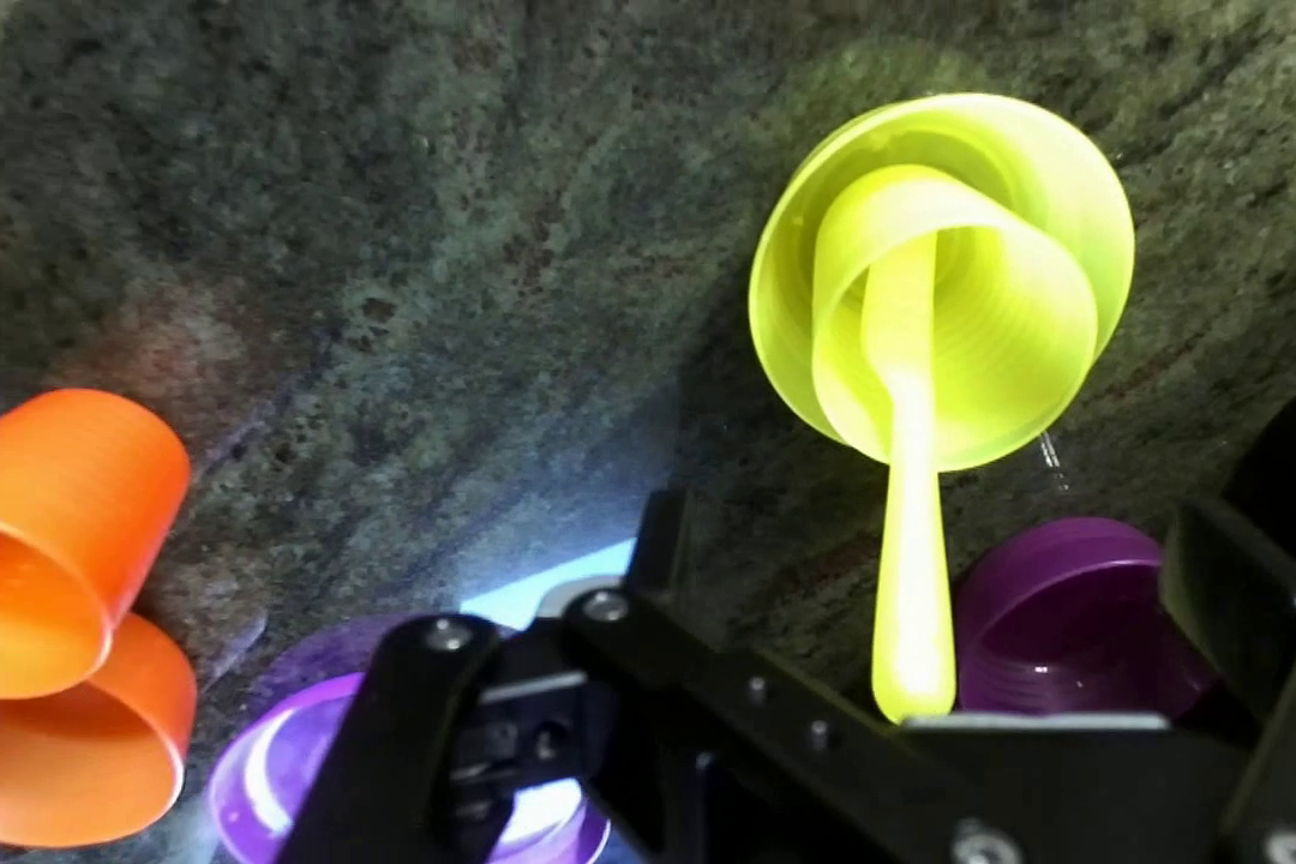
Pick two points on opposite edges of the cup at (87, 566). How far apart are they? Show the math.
Real span ≈ 9.8 cm
Edge pixels: (87, 390), (87, 677)
Apparent span = 677 − 390 = 287 px
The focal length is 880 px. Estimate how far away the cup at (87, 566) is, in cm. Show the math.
Depth = focal length × real span / apparent span = 880 × 9.8 / 287 = 30.0 cm
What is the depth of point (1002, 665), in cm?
43.1
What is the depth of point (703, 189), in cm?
29.6
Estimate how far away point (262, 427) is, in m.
0.330
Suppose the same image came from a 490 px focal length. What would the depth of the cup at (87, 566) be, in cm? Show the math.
Depth = focal length × real span / apparent span = 490 × 9.8 / 287 = 16.7 cm
